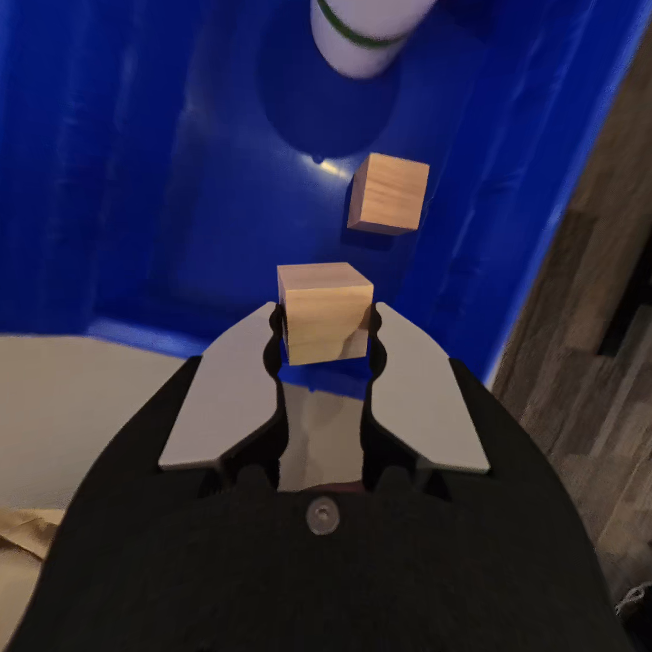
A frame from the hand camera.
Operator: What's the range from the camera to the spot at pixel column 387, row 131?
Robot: 19.7 cm
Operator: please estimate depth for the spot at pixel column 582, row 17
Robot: 13.0 cm
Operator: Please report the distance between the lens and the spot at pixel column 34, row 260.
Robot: 11.3 cm
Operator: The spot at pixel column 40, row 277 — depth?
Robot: 11.8 cm
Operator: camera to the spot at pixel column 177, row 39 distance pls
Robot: 15.3 cm
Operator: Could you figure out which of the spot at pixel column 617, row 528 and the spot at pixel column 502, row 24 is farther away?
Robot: the spot at pixel column 617, row 528
